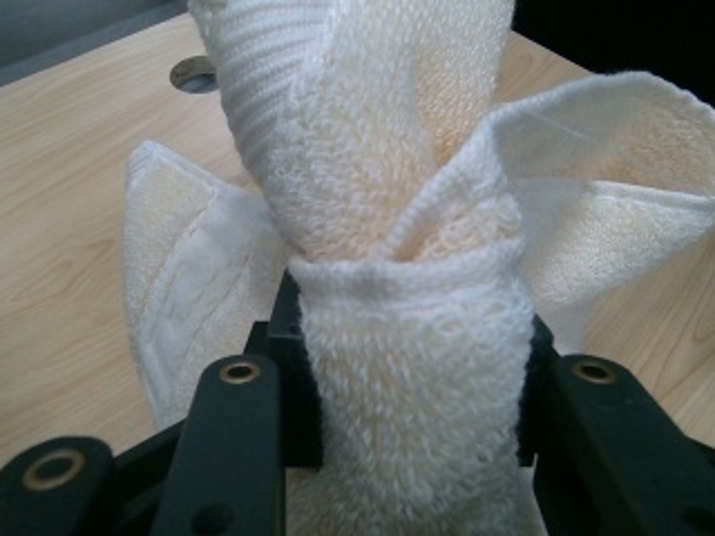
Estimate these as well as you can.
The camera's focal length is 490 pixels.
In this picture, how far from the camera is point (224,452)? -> Roughly 5.7 cm from the viewpoint.
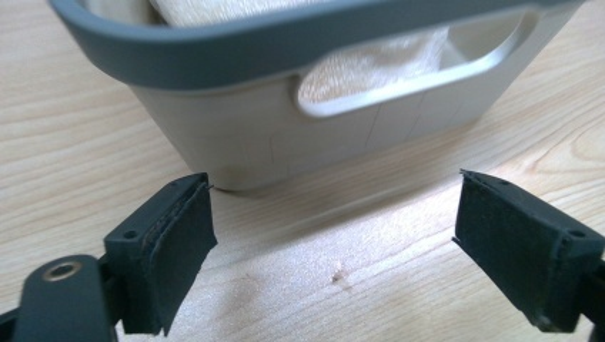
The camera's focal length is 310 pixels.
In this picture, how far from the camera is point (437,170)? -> Roughly 15.7 cm from the viewpoint.
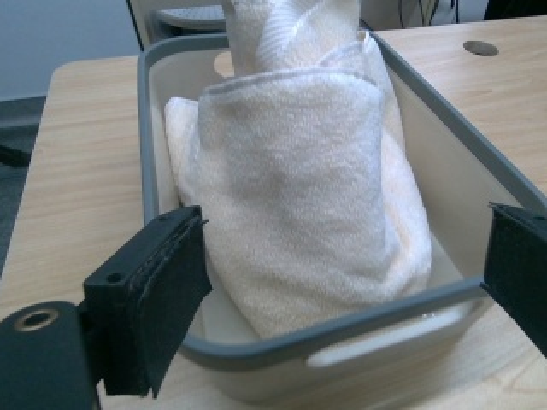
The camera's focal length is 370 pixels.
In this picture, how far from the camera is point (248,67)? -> Roughly 20.9 cm from the viewpoint.
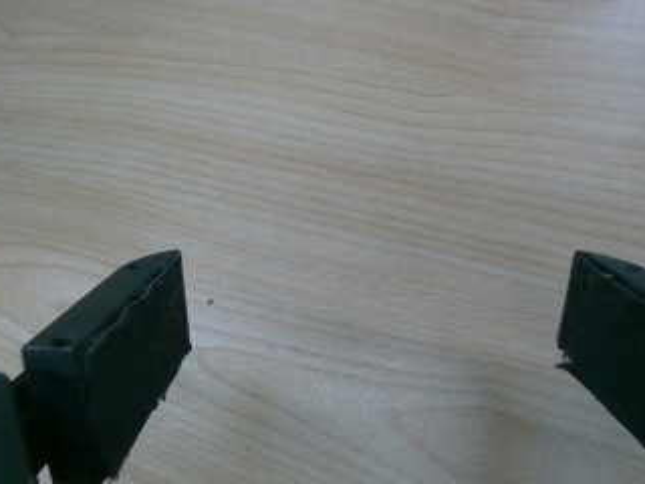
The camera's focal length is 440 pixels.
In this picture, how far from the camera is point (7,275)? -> Roughly 14.8 cm from the viewpoint.
